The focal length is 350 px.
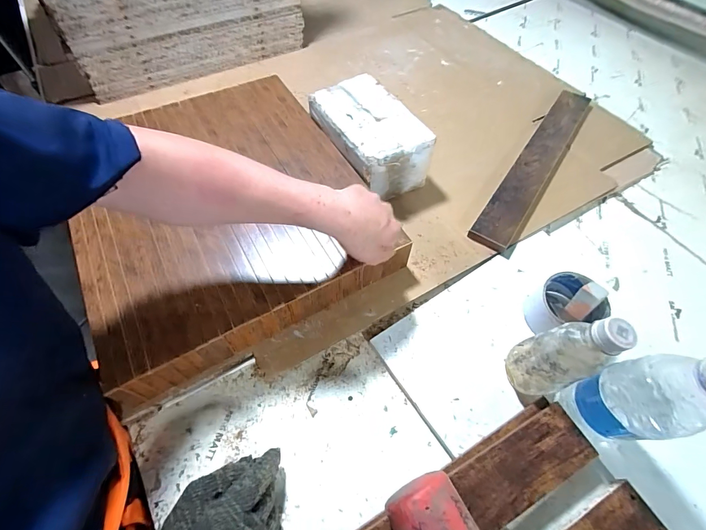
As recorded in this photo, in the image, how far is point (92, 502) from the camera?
0.294 m

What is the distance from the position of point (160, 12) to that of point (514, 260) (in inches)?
29.95

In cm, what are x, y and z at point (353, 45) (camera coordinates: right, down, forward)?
(0.1, -52.3, 84.1)

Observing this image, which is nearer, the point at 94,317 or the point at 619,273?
the point at 94,317

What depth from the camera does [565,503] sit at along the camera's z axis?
1.211 feet

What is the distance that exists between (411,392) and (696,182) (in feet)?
2.154

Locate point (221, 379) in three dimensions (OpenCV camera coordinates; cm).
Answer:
(-16.4, 14.2, 43.9)

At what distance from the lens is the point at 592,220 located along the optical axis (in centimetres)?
58.9

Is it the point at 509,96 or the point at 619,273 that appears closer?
the point at 619,273

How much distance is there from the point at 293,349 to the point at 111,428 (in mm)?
201

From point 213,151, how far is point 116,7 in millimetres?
522

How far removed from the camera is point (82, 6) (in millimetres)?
590

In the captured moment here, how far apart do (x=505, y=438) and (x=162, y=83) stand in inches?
34.37

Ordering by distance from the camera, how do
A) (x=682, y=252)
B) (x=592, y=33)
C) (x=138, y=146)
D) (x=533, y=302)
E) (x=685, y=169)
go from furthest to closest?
(x=592, y=33), (x=685, y=169), (x=682, y=252), (x=533, y=302), (x=138, y=146)

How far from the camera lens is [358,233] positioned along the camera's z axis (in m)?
0.366

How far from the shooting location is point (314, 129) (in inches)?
23.62

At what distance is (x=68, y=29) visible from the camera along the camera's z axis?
60.7cm

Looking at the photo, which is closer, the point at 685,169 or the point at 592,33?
the point at 685,169

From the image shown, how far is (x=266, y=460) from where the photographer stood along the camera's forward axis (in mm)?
355

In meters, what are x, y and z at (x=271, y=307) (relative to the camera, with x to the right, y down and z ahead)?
(-0.095, 0.050, 0.415)

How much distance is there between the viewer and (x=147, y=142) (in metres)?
0.297

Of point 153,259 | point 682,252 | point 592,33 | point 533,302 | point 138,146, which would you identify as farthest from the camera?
point 592,33

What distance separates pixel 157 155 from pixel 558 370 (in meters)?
0.425
